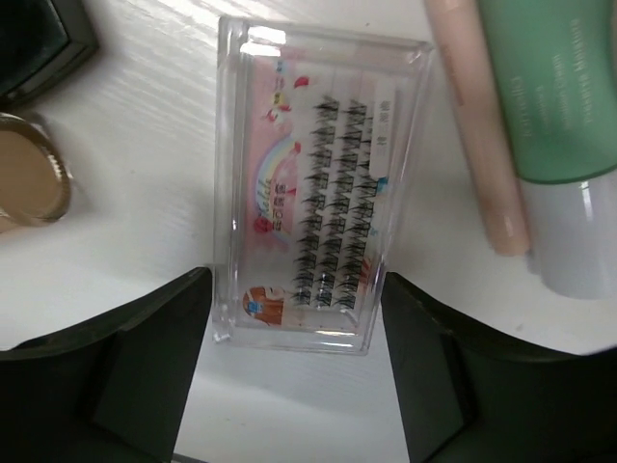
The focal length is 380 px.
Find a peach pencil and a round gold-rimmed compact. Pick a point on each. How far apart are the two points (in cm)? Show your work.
Peach pencil: at (477, 125), depth: about 12.3 cm
Round gold-rimmed compact: at (24, 178), depth: about 11.4 cm
Difference in the image plane: about 14.3 cm
Depth difference = 12.3 - 11.4 = 0.9 cm
Distance = sqrt(difference in the image plane^2 + depth difference^2) = sqrt(14.3^2 + 0.9^2) = 14.3 cm
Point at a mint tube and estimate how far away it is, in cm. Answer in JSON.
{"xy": [554, 96], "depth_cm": 10.3}
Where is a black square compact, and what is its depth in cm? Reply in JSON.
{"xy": [39, 39], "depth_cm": 10.1}
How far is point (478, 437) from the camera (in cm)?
6.6
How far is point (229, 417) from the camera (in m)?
0.181
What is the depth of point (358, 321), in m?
0.155
